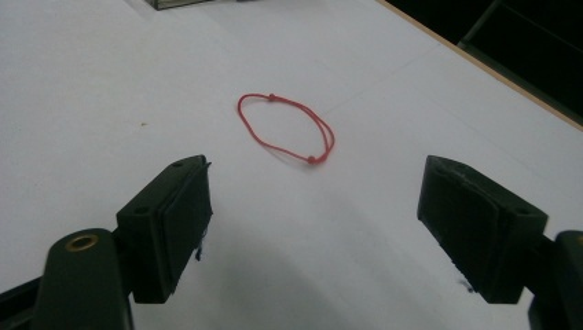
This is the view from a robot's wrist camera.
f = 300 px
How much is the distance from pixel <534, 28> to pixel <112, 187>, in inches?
Approximately 65.9 in.
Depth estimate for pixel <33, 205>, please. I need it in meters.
Approximately 0.110 m.
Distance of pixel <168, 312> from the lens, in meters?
Approximately 0.102 m.
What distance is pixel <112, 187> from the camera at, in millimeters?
Approximately 124 mm.
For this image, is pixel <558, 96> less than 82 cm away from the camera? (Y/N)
N.
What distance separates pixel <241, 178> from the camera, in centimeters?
Approximately 14.7 cm.
